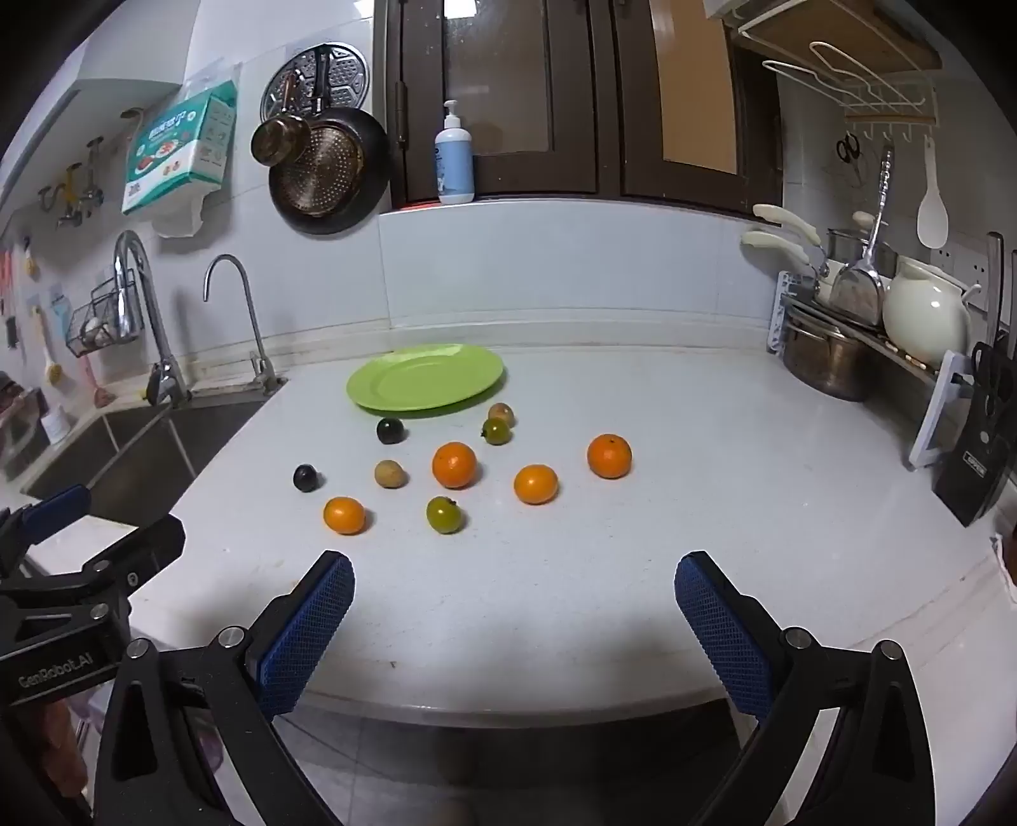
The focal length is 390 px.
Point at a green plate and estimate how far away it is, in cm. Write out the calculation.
Location: (425, 377)
Endpoints: (346, 390), (502, 365)
Apparent span = sqrt((502 - 346)^2 + (390 - 365)^2) = 158 px
Actual span ≈ 21.8 cm
Depth = focal length * actual span / apparent span = 390 * 21.8 / 158 = 53.8 cm
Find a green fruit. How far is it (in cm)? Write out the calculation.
Location: (443, 511)
Endpoints: (432, 499), (456, 531)
Apparent span = sqrt((456 - 432)^2 + (531 - 499)^2) = 40 px
Actual span ≈ 3.1 cm
Depth = focal length * actual span / apparent span = 390 * 3.1 / 40 = 30.2 cm
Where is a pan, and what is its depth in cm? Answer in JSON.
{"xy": [326, 190], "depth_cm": 47.2}
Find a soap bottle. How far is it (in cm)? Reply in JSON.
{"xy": [453, 144], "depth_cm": 48.3}
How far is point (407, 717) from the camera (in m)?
0.182
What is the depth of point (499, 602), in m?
0.244
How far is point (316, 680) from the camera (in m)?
0.187
